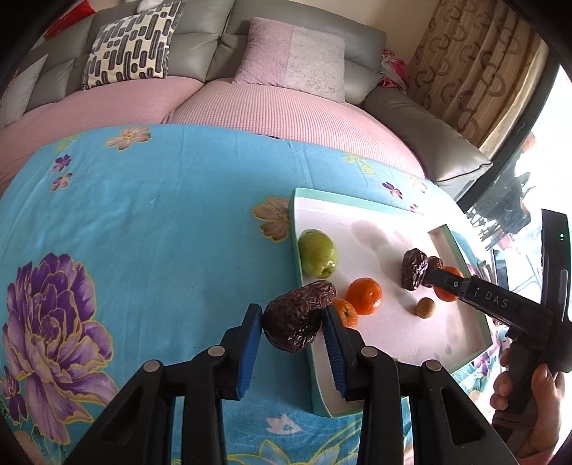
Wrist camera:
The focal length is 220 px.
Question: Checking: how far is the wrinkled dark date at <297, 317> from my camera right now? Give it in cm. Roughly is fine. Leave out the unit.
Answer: 11

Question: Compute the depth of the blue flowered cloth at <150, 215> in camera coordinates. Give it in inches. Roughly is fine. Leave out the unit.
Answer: 8

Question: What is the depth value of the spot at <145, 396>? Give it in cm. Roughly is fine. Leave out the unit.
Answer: 5

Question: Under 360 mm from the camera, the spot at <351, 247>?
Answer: yes

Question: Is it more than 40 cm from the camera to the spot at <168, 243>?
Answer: no

